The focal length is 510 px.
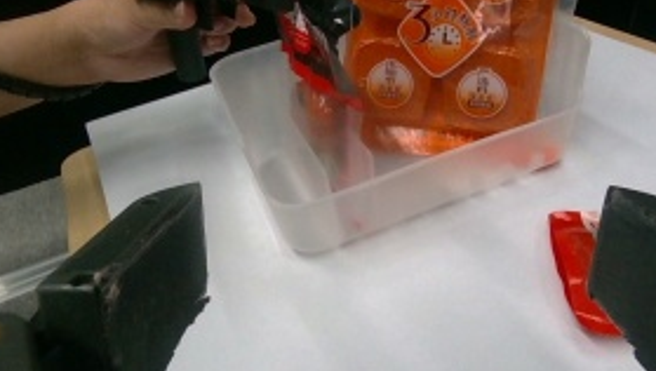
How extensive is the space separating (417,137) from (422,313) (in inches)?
6.29

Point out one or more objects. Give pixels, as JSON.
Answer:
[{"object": "clear plastic tub", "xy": [320, 193]}]

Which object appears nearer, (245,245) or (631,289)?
(631,289)

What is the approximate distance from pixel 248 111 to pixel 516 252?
0.737 feet

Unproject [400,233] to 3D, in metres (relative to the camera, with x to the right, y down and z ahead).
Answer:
(0.048, 0.032, 0.335)

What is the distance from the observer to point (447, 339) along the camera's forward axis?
0.879 feet

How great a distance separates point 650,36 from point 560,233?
1400mm

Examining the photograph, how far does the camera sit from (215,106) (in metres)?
0.52

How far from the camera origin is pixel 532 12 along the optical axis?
1.119ft

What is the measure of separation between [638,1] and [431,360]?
1.47m

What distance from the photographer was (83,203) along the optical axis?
448 millimetres

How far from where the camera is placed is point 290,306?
302mm

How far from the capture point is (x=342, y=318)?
11.42 inches

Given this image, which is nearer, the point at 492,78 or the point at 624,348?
the point at 624,348

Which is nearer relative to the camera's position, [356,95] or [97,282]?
[97,282]

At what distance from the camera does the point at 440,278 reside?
0.987 ft

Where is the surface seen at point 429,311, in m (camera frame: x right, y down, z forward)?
(0.057, 0.071, 0.284)

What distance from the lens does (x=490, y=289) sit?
28.8 centimetres
